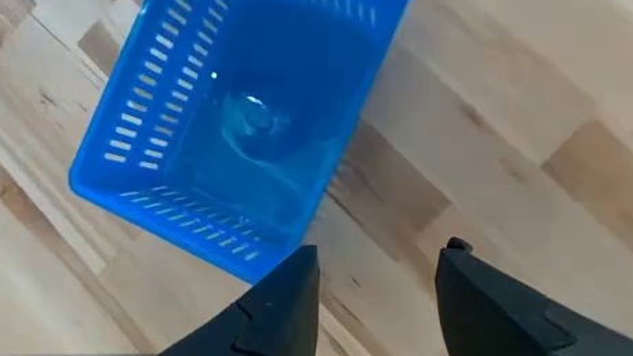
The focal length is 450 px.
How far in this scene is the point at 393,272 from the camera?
0.772ft

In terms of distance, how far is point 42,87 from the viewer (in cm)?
28.5

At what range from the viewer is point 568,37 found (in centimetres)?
22.7

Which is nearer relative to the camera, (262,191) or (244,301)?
(244,301)

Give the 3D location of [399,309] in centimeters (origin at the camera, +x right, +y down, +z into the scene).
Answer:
(4.4, 7.0, 23.4)

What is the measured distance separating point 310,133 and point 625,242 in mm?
171

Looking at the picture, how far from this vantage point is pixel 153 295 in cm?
26.0

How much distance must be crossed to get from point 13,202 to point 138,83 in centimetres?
13.5

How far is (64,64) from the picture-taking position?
283 mm

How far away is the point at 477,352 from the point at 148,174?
209 millimetres

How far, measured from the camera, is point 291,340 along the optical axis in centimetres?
6.7

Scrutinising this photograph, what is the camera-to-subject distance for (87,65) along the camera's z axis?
280mm

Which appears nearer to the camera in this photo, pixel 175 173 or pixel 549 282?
pixel 549 282

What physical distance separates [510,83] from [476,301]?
183 mm

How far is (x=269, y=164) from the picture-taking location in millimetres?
252

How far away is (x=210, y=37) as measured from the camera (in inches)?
9.87

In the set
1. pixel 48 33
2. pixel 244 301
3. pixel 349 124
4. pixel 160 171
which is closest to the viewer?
pixel 244 301

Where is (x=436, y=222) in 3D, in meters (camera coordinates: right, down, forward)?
(0.064, 0.024, 0.233)

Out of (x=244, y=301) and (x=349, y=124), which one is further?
(x=349, y=124)

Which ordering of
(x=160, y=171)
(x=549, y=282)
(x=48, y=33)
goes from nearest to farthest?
(x=549, y=282)
(x=160, y=171)
(x=48, y=33)

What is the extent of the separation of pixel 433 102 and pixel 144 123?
151 mm

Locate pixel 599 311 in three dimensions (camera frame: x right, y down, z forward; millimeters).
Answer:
(143, 67, 216)

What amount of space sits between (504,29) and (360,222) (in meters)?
0.128
